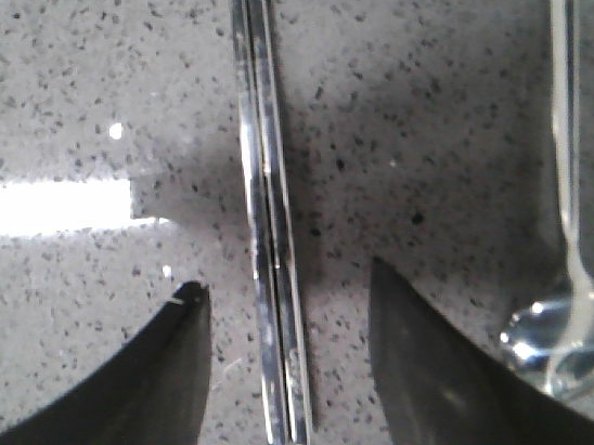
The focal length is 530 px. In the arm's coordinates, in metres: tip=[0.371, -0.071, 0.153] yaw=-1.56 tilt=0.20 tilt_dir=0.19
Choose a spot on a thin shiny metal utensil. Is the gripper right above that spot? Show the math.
Thin shiny metal utensil: at (282, 341)
Spot straight below the gripper: (299, 260)
Error right in the image ≈ -0.005 m
Error up in the image ≈ -0.025 m
Image right, in the arm's axes = (cos(yaw), sin(yaw)) = (cos(-1.56), sin(-1.56)) = (0.011, -1.000)
Image up, in the arm's axes = (-sin(yaw), cos(yaw)) = (1.000, 0.011)
Move = error right * image right + error up * image up = -0.005 * (0.011, -1.000) + (-0.025) * (1.000, 0.011) = (-0.025, 0.005) m
Target = tip + move = (0.371, -0.071) + (-0.025, 0.005) = (0.346, -0.066) m
Distance to move = sqrt((-0.025)^2 + 0.005^2) = 0.025 m
Lined up (within 0.02 m)? 0.025 >= 0.02, so no
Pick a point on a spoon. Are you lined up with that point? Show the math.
Spoon: at (564, 341)
Spot straight below the gripper: (299, 260)
Error right in the image ≈ 0.076 m
Error up in the image ≈ -0.024 m
Image right, in the arm's axes = (cos(yaw), sin(yaw)) = (cos(-1.56), sin(-1.56)) = (0.011, -1.000)
Image up, in the arm's axes = (-sin(yaw), cos(yaw)) = (1.000, 0.011)
Move = error right * image right + error up * image up = 0.076 * (0.011, -1.000) + (-0.024) * (1.000, 0.011) = (-0.023, -0.076) m
Target = tip + move = (0.371, -0.071) + (-0.023, -0.076) = (0.348, -0.147) m
Distance to move = sqrt((-0.023)^2 + (-0.076)^2) = 0.079 m
Lined up (within 0.02 m)? 0.079 >= 0.02, so no
